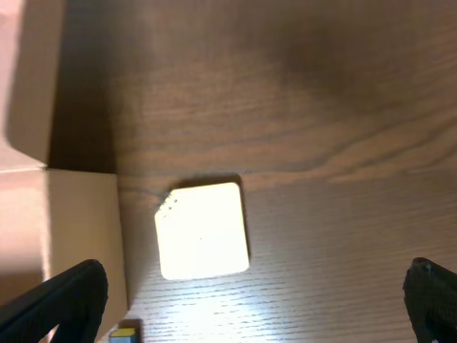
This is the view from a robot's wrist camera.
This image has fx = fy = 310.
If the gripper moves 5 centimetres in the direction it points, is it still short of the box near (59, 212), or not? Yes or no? yes
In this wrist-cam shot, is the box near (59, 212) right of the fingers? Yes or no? no
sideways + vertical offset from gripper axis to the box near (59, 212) left: 13.3 centimetres, down: 4.3 centimetres
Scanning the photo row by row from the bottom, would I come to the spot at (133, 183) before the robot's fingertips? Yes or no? no
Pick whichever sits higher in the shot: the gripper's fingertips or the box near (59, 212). the box near (59, 212)
